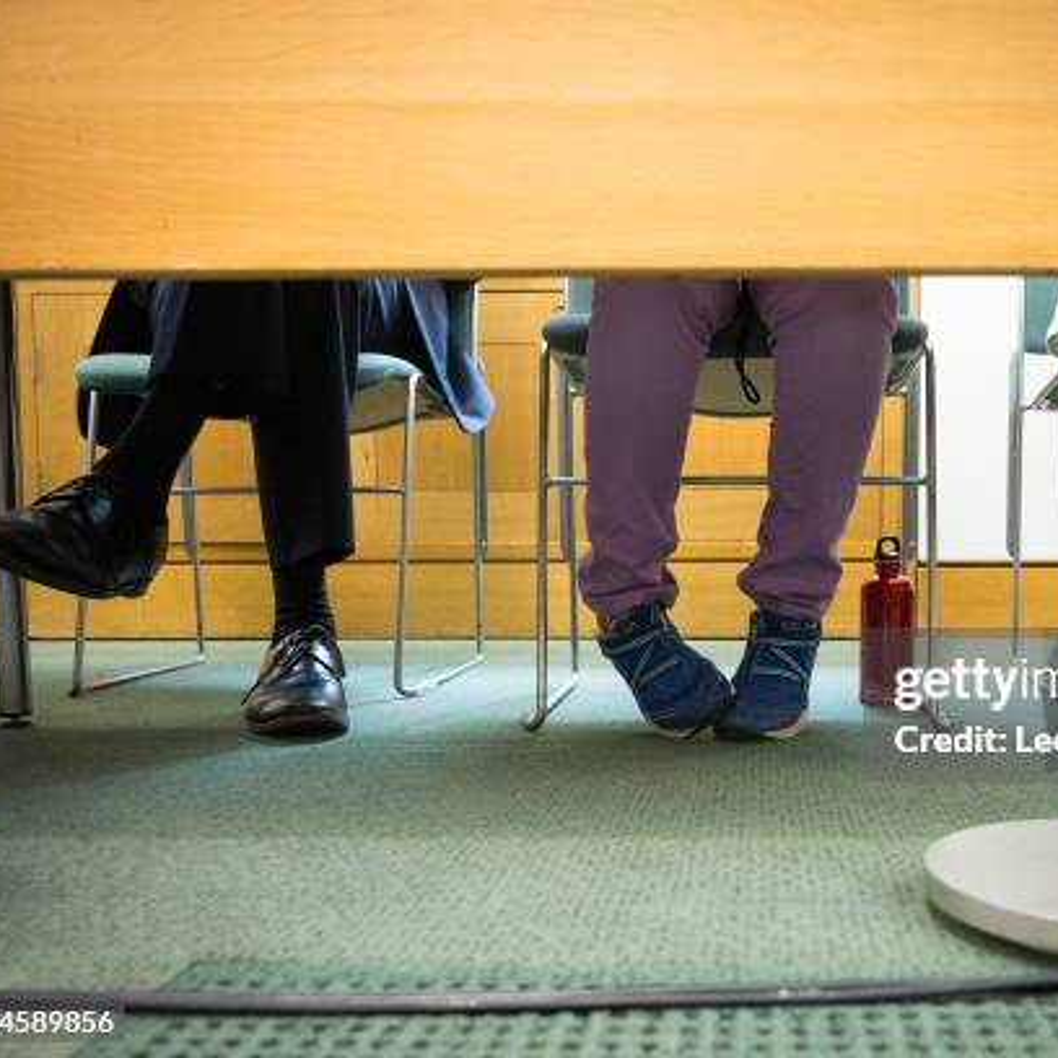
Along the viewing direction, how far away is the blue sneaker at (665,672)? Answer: 1.64 meters.
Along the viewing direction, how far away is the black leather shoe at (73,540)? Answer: 1.52 meters.
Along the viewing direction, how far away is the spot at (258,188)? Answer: 1.03 meters.
